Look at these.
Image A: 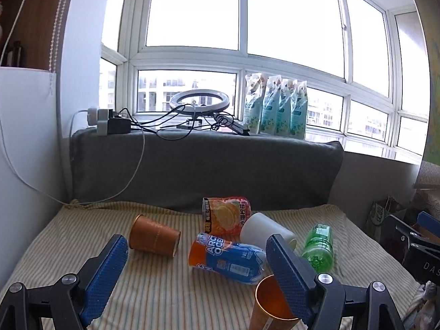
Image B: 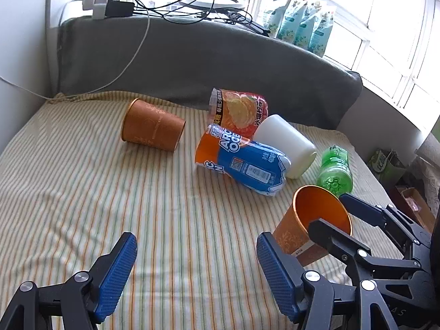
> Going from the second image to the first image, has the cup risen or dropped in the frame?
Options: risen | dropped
dropped
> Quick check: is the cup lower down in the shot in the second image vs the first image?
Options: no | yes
no
